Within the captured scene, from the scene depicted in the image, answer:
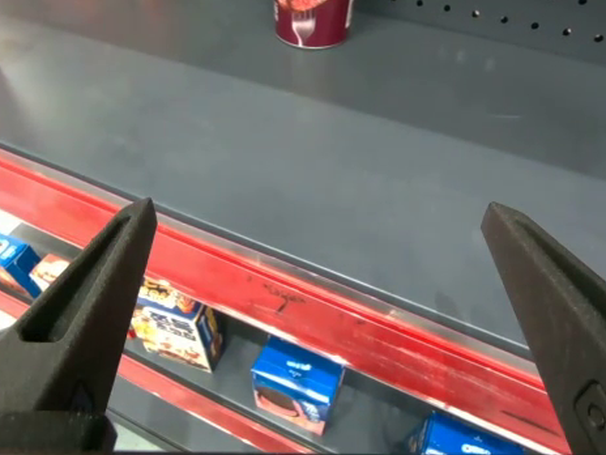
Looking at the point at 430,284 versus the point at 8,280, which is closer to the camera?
the point at 430,284

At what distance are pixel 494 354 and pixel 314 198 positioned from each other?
0.139 metres

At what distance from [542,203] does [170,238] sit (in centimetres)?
24.3

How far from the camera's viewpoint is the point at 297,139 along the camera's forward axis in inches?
12.49

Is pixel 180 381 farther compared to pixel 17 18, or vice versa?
pixel 180 381

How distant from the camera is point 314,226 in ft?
0.878

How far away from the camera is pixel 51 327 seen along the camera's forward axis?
0.268 ft

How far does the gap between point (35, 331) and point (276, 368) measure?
1.379 feet

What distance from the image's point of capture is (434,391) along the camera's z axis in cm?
25.0

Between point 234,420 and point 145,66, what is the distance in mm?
465

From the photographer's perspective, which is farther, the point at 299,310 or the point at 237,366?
the point at 237,366

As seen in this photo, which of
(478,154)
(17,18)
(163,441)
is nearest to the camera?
(478,154)

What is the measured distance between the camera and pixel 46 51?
0.373 meters

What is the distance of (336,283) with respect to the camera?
9.63 inches

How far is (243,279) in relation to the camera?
261 mm

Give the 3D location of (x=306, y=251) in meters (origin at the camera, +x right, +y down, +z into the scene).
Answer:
(0.002, 0.014, 0.256)

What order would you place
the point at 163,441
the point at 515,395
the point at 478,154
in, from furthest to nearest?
the point at 163,441 → the point at 478,154 → the point at 515,395

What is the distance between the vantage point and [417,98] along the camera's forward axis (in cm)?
35.1

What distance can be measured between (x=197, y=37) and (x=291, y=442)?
491 millimetres

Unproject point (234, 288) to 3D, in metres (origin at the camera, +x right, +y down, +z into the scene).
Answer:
(-0.043, 0.038, 0.269)

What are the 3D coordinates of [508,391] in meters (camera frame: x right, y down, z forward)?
(0.109, 0.087, 0.230)

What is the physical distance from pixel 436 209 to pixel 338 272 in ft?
0.269

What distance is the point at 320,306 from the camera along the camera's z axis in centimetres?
24.9
